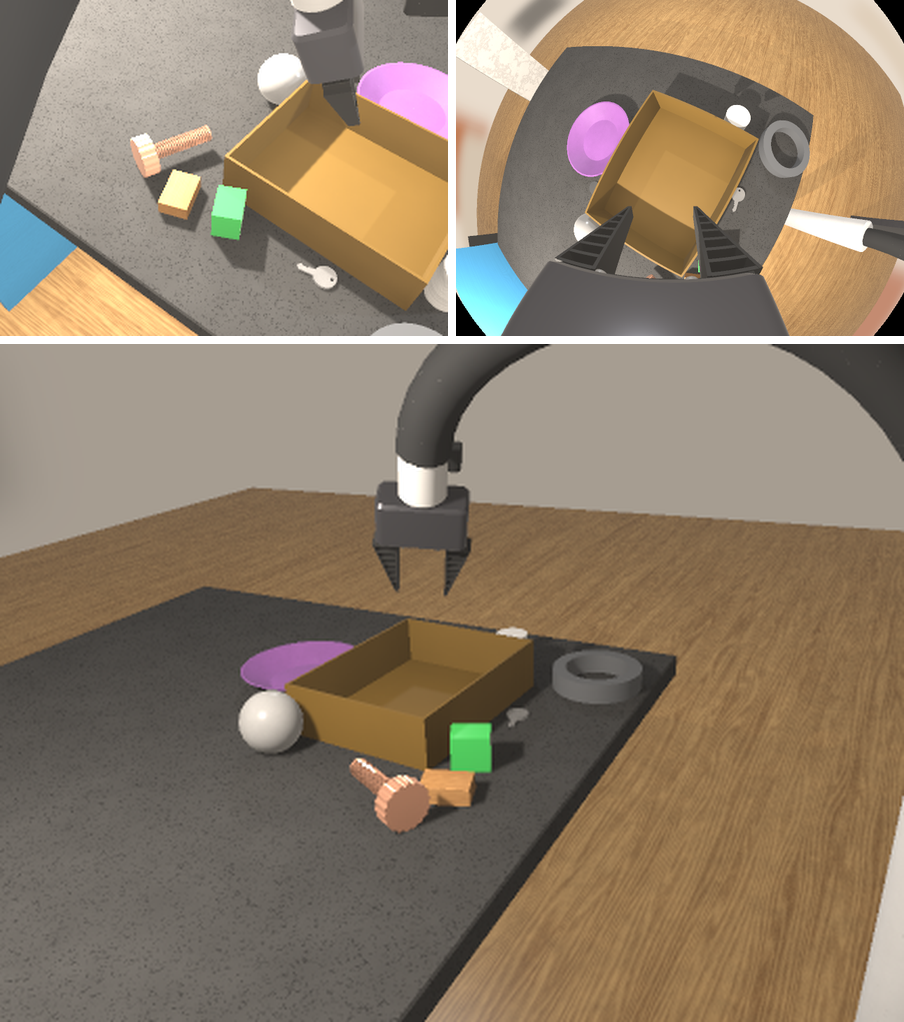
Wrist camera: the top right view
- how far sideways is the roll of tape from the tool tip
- right: 9.8 inches
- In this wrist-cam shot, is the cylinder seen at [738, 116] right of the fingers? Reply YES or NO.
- YES
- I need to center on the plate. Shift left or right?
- left
